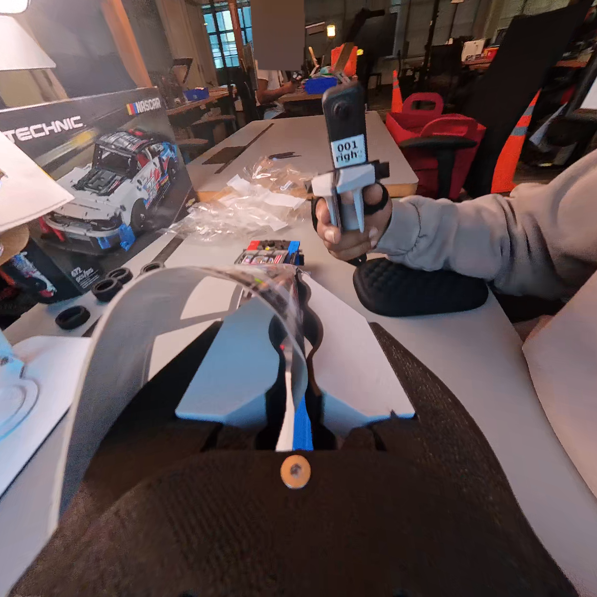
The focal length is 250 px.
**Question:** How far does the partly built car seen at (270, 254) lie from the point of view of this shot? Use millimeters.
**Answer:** Approximately 385 millimeters.

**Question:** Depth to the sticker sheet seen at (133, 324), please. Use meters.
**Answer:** Approximately 0.085 meters.

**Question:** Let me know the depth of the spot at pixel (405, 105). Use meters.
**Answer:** Approximately 1.192 meters.

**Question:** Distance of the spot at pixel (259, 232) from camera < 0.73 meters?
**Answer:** Yep.

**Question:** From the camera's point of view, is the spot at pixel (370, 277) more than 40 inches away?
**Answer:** Nope.

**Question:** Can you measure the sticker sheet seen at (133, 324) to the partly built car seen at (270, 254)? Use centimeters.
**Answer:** Approximately 31.0 centimeters.

